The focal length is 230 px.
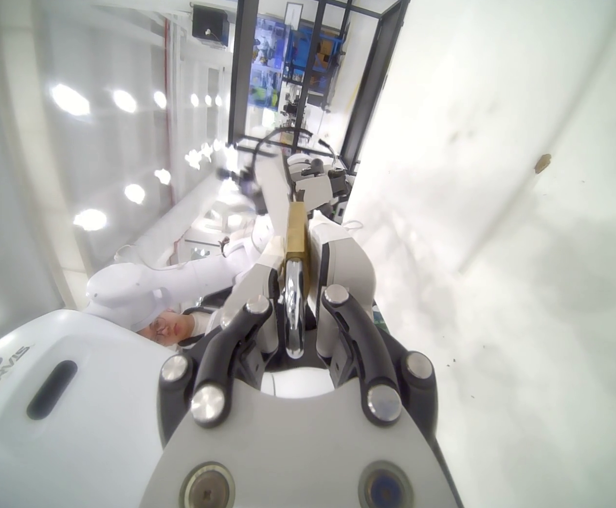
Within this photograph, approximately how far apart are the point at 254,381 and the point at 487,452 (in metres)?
0.205

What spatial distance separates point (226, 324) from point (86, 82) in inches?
199.09

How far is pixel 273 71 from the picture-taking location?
3.611 meters

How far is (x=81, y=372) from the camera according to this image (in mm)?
264

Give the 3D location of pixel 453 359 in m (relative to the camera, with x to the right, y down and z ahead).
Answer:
(0.136, 0.098, 0.215)

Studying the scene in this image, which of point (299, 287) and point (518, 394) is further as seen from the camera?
point (518, 394)

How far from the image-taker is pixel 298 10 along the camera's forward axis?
10.372 feet

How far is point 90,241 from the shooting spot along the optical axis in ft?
12.805

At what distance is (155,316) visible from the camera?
1.672 feet

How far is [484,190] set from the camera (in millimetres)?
206

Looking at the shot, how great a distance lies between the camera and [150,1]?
8.730ft

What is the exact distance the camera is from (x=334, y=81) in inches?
139.65

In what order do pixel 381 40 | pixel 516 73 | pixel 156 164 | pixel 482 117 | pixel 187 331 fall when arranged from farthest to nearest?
pixel 156 164 > pixel 381 40 > pixel 187 331 > pixel 482 117 > pixel 516 73

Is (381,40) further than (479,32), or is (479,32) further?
(381,40)

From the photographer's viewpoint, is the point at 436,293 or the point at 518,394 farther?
the point at 436,293

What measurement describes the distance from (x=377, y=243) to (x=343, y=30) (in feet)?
14.245

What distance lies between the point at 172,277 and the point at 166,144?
18.385ft

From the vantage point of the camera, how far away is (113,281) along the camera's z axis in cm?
43.7

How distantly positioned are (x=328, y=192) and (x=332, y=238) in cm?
8.6

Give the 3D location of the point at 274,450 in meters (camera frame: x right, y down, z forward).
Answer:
(-0.007, 0.044, 0.052)

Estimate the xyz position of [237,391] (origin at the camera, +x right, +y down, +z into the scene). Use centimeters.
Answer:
(-1.9, 3.7, 6.2)

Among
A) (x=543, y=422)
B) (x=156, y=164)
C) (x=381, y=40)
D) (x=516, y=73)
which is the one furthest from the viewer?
(x=156, y=164)

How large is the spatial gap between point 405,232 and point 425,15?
1.184 ft
